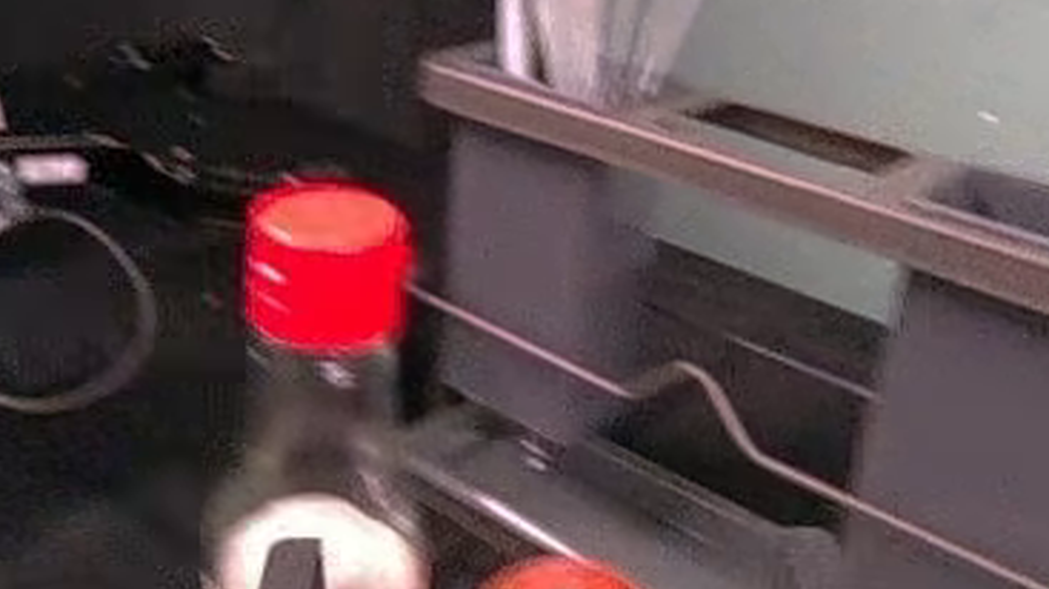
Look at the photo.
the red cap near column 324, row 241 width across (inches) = 1.2
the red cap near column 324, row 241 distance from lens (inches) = 8.2
